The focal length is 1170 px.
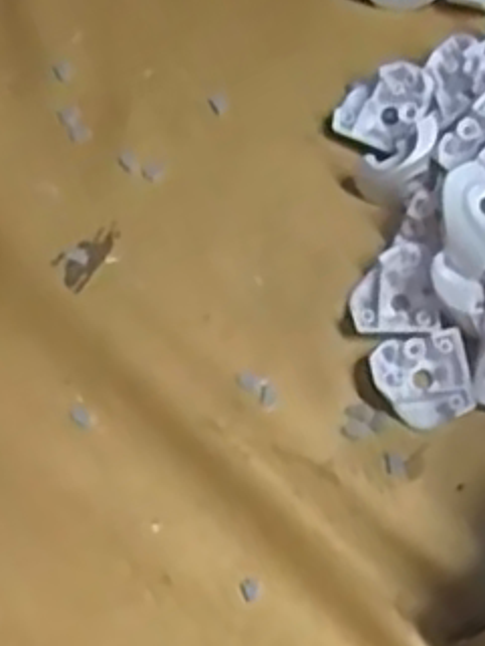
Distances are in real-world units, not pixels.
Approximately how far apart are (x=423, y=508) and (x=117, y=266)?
0.142m

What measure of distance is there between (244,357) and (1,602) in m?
0.117

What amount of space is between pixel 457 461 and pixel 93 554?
0.129 m

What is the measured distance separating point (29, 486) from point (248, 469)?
7.6 cm

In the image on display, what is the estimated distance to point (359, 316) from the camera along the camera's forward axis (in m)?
0.414

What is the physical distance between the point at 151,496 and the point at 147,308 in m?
0.069

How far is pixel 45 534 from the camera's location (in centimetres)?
40.3

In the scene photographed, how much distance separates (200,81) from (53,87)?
0.185 feet

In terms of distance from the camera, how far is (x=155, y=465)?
0.405 meters

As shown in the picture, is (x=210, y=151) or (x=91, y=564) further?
(x=210, y=151)

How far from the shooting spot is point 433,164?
0.411m

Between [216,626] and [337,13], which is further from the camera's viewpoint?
[337,13]

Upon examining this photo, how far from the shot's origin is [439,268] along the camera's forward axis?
0.399 m

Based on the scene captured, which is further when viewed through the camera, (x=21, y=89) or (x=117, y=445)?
(x=21, y=89)

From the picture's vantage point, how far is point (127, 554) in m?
0.398

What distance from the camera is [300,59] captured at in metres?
0.455

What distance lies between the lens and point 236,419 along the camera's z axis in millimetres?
406

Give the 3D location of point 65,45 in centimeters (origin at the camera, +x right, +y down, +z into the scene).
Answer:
(-6.8, -10.8, 46.4)

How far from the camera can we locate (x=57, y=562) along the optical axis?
39.9 cm

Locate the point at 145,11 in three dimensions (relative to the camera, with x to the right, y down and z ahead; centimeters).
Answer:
(-3.8, -12.3, 46.8)

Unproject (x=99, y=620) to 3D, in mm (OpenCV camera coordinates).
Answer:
(-47, 99, 393)
